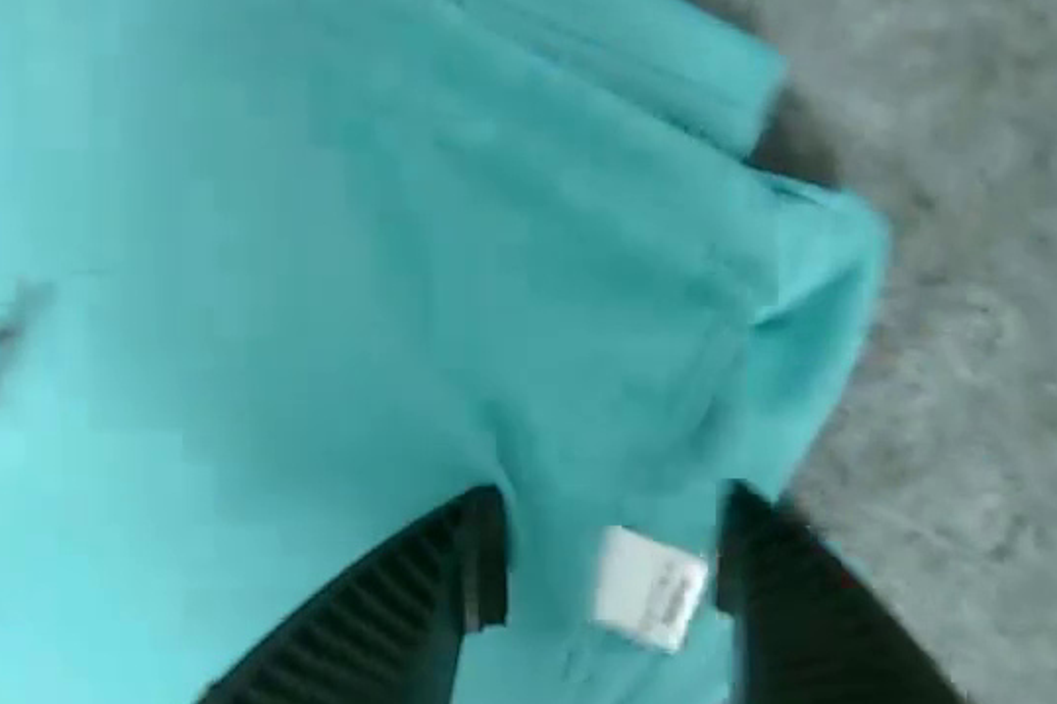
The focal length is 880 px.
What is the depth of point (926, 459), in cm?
16.1
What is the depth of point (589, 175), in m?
0.121
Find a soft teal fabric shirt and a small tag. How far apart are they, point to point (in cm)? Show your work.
Soft teal fabric shirt: pixel (373, 187), depth ≈ 12.7 cm
Small tag: pixel (652, 583), depth ≈ 13.4 cm
Gap across the image ≈ 7.1 cm
Depth gap = 13.4 - 12.7 = 0.7 cm
Distance = √(gap across the image² + depth gap²) = √(7.1² + 0.7²) = 7.1 cm
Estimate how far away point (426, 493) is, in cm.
13.6
